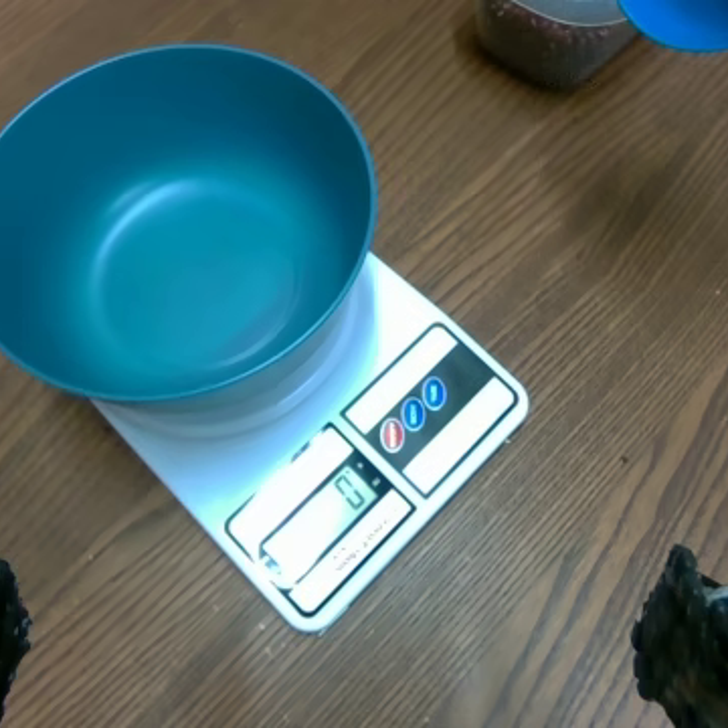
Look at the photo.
I need to move sideways to line up with the white scale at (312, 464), and the move is 0.014 meters left.
Along its own axes, the gripper should go toward the blue scoop at (686, 31) by 0.131 meters right and 0.077 meters up.
The distance from the fingertips to the bright blue bowl at (168, 215) is 0.273 meters.
Ignoring sideways offset, the blue scoop at (686, 31) is ahead of the fingertips along the approach axis by 0.208 meters.
Measured along the approach axis, the fingertips are short of the white scale by 0.178 meters.
